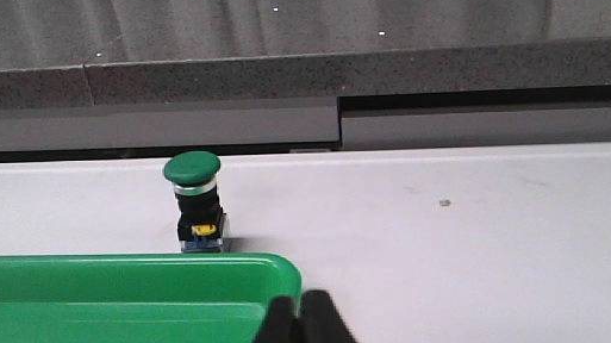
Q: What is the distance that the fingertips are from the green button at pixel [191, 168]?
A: approx. 28.3 cm
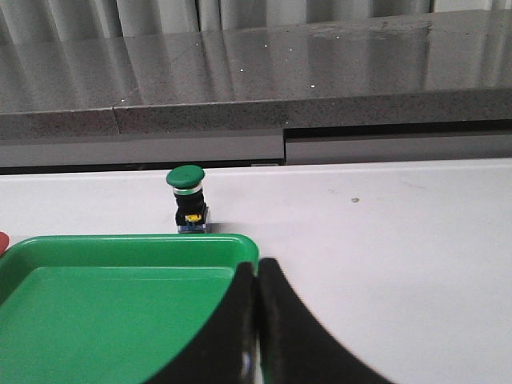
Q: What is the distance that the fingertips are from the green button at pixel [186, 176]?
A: approx. 28.1 cm
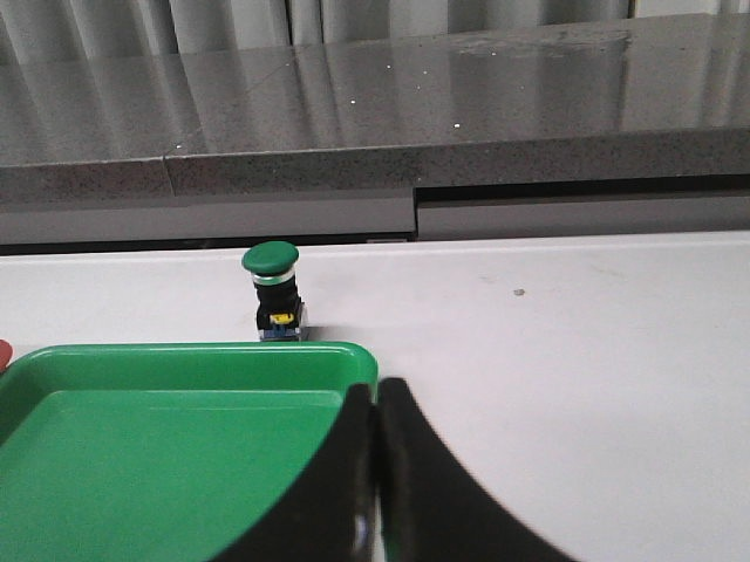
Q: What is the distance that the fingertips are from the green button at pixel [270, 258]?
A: approx. 28.3 cm
